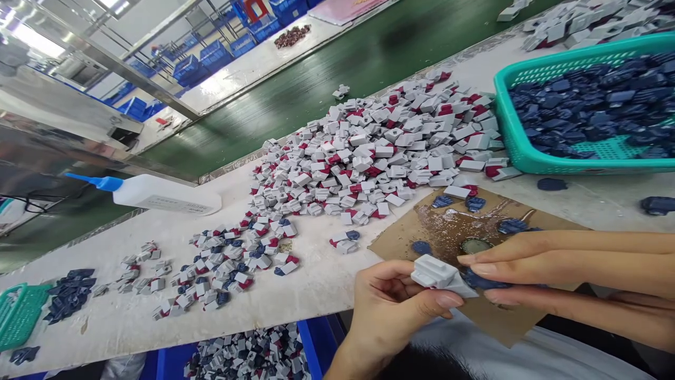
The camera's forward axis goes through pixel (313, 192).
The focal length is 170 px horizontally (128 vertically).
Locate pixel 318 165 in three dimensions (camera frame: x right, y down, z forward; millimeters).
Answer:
(7, -56, 259)

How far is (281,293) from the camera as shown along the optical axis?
0.256 meters

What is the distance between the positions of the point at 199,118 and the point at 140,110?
1935mm

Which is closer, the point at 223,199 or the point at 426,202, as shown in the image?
the point at 426,202

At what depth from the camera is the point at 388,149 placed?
23.9cm

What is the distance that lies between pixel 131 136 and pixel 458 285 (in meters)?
1.484

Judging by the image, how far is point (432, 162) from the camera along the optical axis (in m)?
0.228

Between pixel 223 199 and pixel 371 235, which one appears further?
pixel 223 199

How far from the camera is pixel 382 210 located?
23.9 cm

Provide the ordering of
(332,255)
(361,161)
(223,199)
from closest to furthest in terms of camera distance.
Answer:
(361,161), (332,255), (223,199)

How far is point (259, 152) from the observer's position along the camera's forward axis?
415 mm

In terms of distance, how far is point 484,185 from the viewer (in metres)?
0.219

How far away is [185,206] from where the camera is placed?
328mm

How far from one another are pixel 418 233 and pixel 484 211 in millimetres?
85

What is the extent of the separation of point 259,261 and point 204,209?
199 millimetres

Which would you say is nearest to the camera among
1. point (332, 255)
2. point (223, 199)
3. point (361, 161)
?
point (361, 161)

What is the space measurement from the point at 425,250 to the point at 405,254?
0.025m

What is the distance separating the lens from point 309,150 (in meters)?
0.295

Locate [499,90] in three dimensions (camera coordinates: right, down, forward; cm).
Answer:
(23.4, -17.0, 20.9)

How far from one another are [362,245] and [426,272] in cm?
12.7

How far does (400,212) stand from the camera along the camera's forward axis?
242mm

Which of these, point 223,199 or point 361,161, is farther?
point 223,199

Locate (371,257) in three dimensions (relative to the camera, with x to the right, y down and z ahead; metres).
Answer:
(0.080, 0.119, 0.231)
